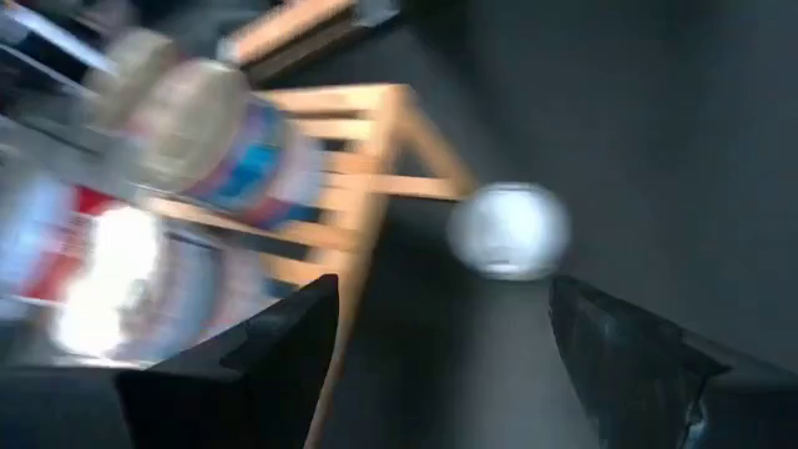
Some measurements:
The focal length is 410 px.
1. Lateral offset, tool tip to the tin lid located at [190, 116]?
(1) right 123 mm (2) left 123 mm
(2)
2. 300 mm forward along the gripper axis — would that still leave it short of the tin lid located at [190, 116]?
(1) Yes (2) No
(2)
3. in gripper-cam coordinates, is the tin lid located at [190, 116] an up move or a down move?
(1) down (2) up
(2)
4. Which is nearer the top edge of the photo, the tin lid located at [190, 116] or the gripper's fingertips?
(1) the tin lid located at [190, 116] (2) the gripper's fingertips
(1)
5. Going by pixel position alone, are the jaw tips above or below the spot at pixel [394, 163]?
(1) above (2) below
(2)
